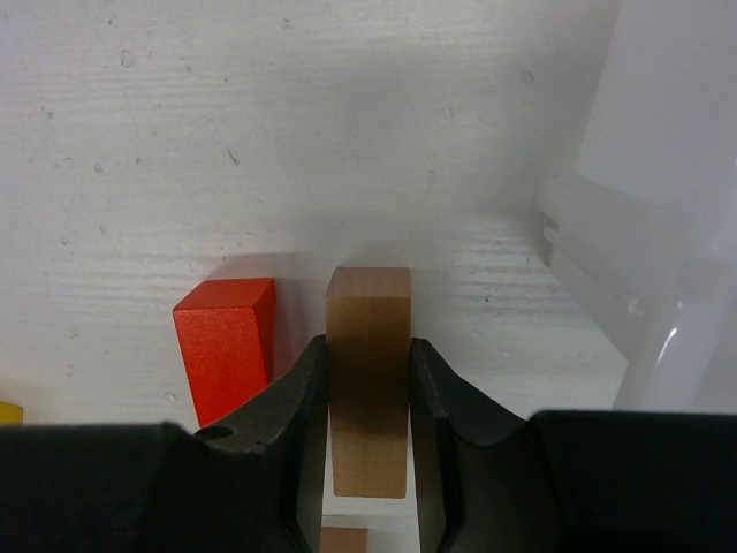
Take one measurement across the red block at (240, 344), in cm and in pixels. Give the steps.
True size ≈ 2.6 cm
Edges: (184, 358), (272, 337)
Size in pixels = √((272 − 184)² + (358 − 337)²) = 90 px
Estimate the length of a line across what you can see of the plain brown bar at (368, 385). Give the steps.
True size ≈ 7.4 cm
Edges: (368, 269), (368, 497)
Size in pixels = 497 − 269 = 228 px
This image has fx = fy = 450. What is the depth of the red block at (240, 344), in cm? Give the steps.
Distance from the camera = focal length × true size ÷ size in pixels = 450 × 2.6 ÷ 90 = 13.0 cm
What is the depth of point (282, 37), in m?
0.124
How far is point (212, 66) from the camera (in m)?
0.127
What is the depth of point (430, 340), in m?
0.158
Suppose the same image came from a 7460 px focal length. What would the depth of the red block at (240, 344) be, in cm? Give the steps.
Distance from the camera = focal length × true size ÷ size in pixels = 7460 × 2.6 ÷ 90 = 215.5 cm
